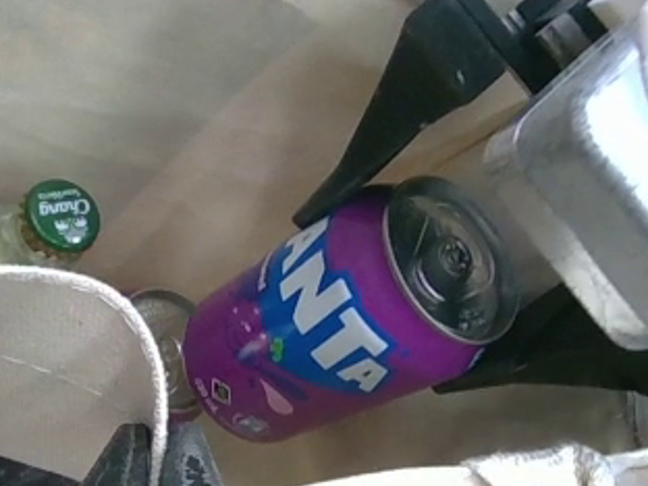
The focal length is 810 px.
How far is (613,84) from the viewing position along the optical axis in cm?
11.3

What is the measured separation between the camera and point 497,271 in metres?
0.259

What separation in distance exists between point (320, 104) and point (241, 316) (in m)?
0.078

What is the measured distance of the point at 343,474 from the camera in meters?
0.334

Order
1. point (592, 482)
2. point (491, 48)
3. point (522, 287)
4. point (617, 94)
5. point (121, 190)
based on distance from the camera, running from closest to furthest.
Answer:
point (617, 94) → point (592, 482) → point (491, 48) → point (522, 287) → point (121, 190)

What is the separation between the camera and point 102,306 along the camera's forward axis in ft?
0.407

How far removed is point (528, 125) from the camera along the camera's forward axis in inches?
4.85

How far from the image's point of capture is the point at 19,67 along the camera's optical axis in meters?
0.263

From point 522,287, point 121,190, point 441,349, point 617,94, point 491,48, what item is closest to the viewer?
point 617,94

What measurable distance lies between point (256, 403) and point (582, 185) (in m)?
0.185

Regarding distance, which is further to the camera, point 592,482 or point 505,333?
point 505,333

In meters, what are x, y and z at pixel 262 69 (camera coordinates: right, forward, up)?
(-0.021, 0.274, 0.058)

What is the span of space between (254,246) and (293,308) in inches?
4.13

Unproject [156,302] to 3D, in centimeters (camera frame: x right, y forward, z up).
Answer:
(-7.2, 34.3, -2.5)

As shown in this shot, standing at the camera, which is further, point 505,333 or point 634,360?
point 505,333

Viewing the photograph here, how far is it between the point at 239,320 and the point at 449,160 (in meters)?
0.090

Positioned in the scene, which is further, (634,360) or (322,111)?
(322,111)

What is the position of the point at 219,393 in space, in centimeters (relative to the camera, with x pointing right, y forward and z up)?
(-3.8, 29.0, -5.5)

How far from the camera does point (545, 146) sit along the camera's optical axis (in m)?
0.118

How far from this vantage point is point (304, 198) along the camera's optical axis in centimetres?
32.7

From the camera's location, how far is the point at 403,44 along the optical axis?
20.4 centimetres

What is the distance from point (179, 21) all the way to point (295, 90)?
1.84 inches
